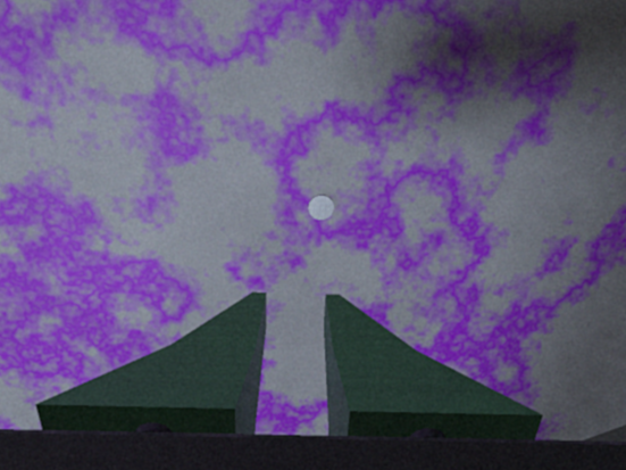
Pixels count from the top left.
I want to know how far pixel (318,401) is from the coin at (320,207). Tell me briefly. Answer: I get 0.189 m.
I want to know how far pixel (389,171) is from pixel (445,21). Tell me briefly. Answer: I get 0.106 m.
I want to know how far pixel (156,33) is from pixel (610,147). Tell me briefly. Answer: I get 0.335 m.
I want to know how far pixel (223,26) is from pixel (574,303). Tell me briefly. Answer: I get 0.360 m.
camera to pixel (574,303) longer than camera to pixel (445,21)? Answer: yes
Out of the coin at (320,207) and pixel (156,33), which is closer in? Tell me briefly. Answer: Pixel (156,33), it seems.
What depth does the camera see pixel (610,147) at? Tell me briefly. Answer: About 0.330 m.
